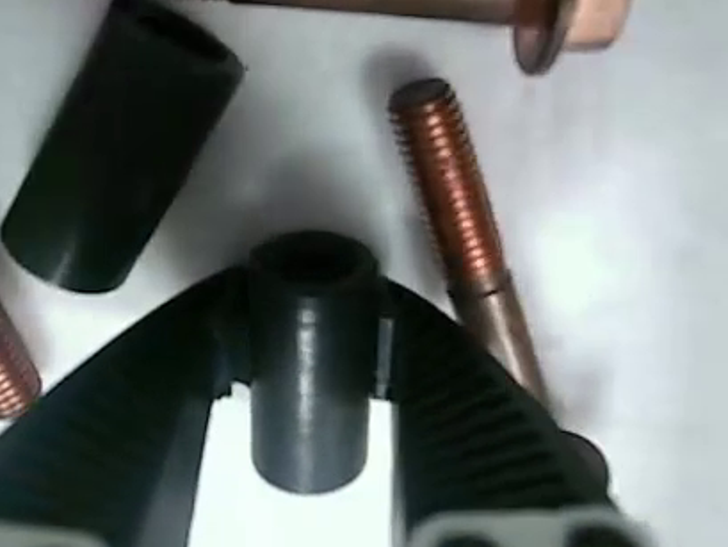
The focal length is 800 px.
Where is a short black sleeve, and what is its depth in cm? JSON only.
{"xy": [307, 373], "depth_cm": 10.8}
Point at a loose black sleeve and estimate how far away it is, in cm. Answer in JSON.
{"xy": [121, 148], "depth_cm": 10.1}
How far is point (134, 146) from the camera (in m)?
0.101
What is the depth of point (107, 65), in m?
0.098
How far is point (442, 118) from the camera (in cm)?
10.5
